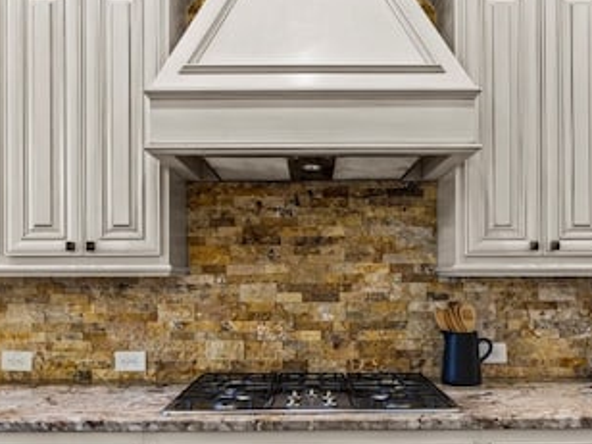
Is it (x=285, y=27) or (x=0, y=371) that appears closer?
(x=285, y=27)

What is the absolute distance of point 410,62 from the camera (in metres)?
2.58

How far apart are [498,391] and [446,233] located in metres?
0.60

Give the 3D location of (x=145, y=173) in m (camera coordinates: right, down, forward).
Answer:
(-0.52, -0.16, 2.86)

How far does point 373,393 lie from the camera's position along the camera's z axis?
2731 mm

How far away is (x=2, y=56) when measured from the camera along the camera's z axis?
9.48 ft

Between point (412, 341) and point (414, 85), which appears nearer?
point (414, 85)

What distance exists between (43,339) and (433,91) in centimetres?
179

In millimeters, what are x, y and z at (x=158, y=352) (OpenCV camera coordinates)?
(-541, 516, 3205)

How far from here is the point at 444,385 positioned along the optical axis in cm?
299

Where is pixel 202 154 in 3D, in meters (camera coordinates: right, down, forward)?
(-0.29, -0.21, 2.57)

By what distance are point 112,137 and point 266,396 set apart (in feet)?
3.40

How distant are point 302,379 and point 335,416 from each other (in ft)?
2.11

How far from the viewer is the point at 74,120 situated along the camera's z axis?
2.87 metres

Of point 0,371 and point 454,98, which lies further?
point 0,371

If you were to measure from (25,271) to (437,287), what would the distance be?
1542 millimetres

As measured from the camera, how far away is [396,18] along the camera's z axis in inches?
104

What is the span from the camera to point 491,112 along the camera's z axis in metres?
2.87

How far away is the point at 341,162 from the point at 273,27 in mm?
513

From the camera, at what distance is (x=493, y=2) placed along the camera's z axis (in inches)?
114

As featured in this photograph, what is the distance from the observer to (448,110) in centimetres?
255
